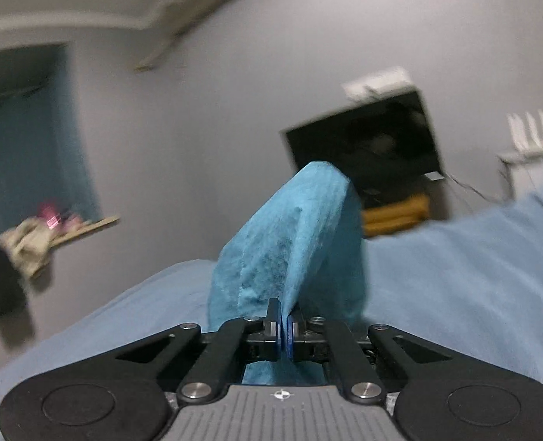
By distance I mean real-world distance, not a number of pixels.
how far away is the spot at column 178, row 118 from the spot at column 416, row 112 Answer: 186 cm.
For this image, determine the depth of the spot at column 416, row 112. Answer: 113 cm.
Along the viewing direction, how far away is the spot at column 393, row 128? Answer: 122 cm.
From where this photo was taken, how far away is the spot at column 220, row 122? Answer: 201 cm.
Is it the spot at column 225, row 153 or the spot at column 429, row 27 that's closer to the camera? Answer: The spot at column 429, row 27.
How far off is the spot at column 178, row 118 from whoever took this picture? Answer: 226 cm.
What's the camera depth reading for the spot at column 389, row 108? Answer: 120 cm.
Estimate the real-world distance between the spot at column 393, row 128 and the spot at column 389, row 108. Answer: 9 cm.
